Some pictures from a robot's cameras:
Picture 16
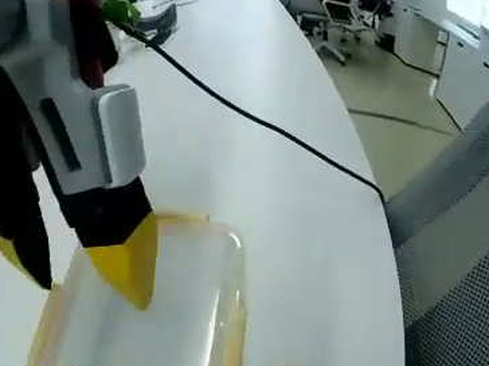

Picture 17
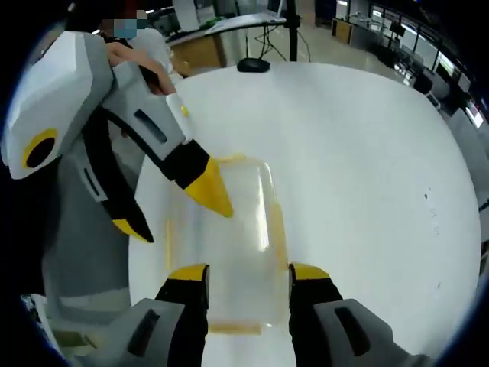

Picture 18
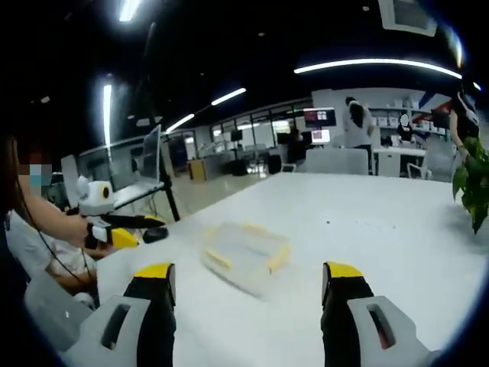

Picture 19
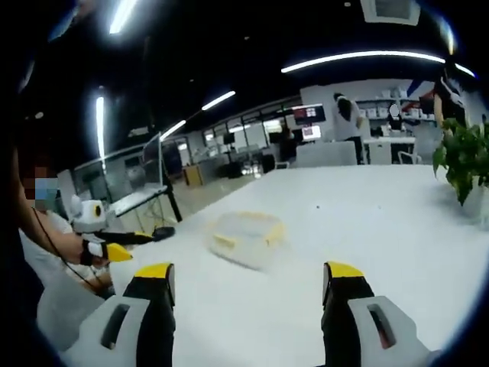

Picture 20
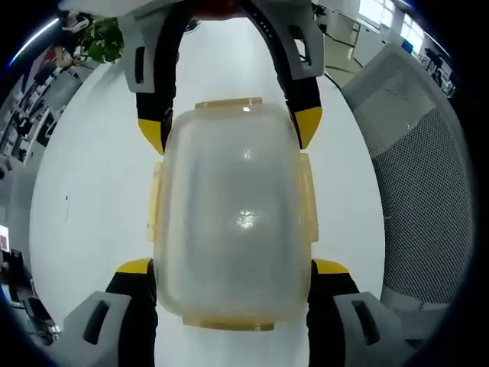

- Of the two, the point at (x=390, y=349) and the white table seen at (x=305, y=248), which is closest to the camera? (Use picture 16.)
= point at (x=390, y=349)
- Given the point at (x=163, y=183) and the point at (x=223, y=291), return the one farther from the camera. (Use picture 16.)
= point at (x=163, y=183)
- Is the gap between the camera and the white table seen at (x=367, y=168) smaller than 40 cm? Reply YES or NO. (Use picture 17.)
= YES
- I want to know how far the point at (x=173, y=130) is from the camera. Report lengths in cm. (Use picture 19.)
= 502.0
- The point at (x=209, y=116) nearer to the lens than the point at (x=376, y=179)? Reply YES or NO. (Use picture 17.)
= NO
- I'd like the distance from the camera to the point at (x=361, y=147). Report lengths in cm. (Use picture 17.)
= 24.1
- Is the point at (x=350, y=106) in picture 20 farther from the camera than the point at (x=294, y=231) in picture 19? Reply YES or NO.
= NO
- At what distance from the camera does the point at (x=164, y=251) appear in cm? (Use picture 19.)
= 43.8
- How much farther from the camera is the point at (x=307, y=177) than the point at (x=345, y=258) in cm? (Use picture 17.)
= 5.5
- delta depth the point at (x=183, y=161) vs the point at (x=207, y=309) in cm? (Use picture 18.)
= 498.1
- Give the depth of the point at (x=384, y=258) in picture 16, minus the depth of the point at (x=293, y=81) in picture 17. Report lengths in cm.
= -10.3
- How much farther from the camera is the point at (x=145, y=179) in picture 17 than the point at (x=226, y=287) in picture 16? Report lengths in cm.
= 6.2
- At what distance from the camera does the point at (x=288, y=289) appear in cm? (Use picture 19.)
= 23.9
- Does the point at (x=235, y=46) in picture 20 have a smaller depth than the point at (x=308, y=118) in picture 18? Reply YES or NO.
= YES
